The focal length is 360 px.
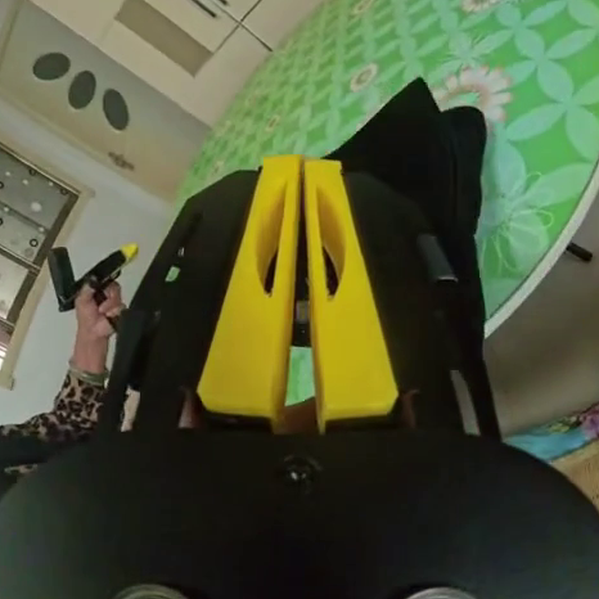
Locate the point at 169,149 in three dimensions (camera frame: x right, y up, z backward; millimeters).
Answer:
(-978, 1059, -2433)

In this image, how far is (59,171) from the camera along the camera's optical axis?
227.6 centimetres

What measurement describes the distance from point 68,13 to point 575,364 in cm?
222.8

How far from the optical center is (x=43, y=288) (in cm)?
206.9

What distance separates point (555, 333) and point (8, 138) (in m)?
3.356

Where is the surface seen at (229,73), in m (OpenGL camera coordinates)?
(-0.303, 0.914, -1.299)

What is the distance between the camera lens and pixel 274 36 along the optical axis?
1166 mm

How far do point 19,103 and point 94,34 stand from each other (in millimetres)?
1538

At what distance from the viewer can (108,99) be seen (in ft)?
6.697

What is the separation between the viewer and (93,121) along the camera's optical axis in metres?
2.169

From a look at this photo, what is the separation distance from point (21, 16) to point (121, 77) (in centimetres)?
84.1

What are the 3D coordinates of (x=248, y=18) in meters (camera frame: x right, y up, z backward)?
(-0.206, 1.044, -1.102)

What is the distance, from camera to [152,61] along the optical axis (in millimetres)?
1225

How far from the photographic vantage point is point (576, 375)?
35.96 inches

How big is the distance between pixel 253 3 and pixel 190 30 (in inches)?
10.98

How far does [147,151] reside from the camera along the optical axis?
242.6cm

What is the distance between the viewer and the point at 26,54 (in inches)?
65.39

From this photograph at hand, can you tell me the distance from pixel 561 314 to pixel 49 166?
10.226 feet
